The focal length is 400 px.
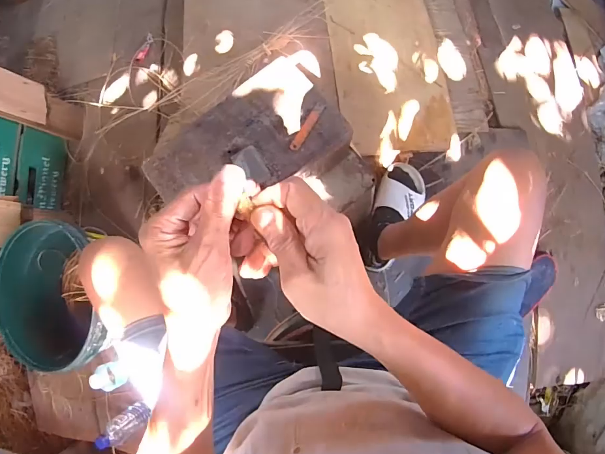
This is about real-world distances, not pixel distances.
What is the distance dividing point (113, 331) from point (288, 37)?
2.662 feet

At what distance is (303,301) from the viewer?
0.28m

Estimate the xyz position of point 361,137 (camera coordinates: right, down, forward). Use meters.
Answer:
(0.141, -0.209, 0.922)

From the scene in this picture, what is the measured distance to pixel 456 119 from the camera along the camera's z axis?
895 millimetres

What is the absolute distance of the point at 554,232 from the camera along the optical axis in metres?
0.88

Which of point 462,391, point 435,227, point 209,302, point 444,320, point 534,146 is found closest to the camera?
point 209,302

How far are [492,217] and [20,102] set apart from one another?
101.1 centimetres

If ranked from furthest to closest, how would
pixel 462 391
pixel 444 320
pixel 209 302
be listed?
pixel 444 320 → pixel 462 391 → pixel 209 302

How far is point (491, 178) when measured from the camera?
45.2 centimetres

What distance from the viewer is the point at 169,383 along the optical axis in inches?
10.62

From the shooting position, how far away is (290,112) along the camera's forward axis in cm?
52.8

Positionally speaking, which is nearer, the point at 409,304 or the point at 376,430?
the point at 376,430

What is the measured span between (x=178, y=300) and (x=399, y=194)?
2.252 feet

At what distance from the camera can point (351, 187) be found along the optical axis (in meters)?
0.63

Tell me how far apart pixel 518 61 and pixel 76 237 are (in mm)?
1180

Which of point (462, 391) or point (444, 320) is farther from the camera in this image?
point (444, 320)

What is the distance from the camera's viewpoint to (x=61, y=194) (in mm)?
1040

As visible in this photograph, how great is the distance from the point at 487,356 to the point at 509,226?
162 millimetres

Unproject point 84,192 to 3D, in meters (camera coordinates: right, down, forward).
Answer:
(-0.597, -0.103, 0.991)

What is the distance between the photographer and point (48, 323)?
2.553 ft

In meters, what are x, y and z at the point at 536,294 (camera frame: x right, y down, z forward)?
(0.570, 0.151, 0.842)

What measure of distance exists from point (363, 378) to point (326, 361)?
55 millimetres
